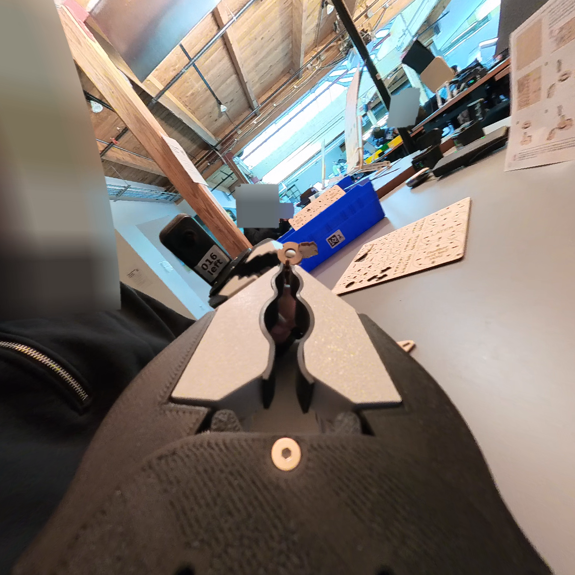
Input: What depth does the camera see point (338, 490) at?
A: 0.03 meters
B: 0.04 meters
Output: B
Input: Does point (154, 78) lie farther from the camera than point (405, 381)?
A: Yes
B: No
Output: A
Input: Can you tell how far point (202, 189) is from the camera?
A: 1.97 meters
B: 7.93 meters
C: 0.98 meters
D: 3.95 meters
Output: A
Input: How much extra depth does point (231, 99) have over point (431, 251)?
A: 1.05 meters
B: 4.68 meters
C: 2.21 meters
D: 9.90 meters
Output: B
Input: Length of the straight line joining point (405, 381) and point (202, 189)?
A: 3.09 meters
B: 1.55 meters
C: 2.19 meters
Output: C
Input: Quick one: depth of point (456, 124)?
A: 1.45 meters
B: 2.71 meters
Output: B
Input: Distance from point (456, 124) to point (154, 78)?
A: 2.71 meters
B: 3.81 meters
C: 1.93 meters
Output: B
